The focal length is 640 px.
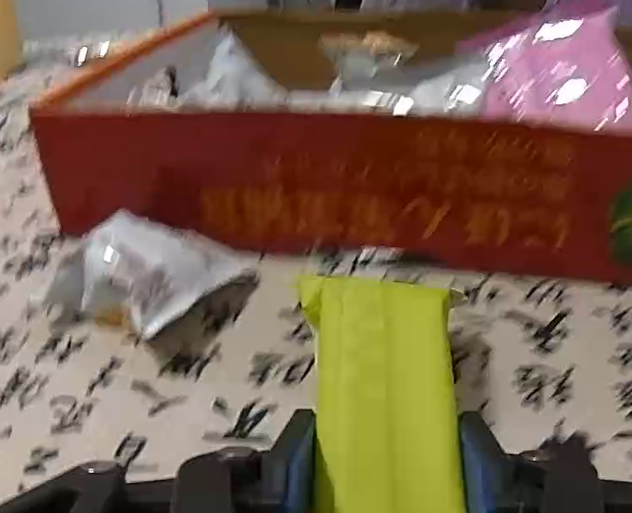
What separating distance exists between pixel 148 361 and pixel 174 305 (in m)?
0.02

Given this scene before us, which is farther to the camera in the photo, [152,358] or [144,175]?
[144,175]

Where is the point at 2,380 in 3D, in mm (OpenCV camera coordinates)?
(-120, 46, 219)

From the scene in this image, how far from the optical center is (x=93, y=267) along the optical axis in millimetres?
233

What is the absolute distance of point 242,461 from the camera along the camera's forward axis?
10.1cm

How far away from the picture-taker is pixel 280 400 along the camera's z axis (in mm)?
204

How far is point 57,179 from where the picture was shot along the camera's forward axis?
28.7 cm

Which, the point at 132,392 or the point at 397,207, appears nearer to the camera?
the point at 132,392

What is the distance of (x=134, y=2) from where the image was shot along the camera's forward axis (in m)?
2.79

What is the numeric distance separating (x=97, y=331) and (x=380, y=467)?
0.16 m

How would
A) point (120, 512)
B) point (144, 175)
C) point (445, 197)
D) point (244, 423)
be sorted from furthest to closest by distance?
1. point (144, 175)
2. point (445, 197)
3. point (244, 423)
4. point (120, 512)

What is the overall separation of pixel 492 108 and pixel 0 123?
426mm

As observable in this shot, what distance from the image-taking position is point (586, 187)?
22.2 cm

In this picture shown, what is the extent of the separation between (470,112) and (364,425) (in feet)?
0.48

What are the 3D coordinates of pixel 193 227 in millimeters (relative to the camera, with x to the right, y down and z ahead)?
(-55, -13, 282)

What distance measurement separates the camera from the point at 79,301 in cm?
24.6

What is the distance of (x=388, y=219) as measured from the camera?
0.25 metres

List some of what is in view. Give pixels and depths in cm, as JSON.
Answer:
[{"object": "long lime-green snack packet", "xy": [386, 428], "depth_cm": 13.0}]
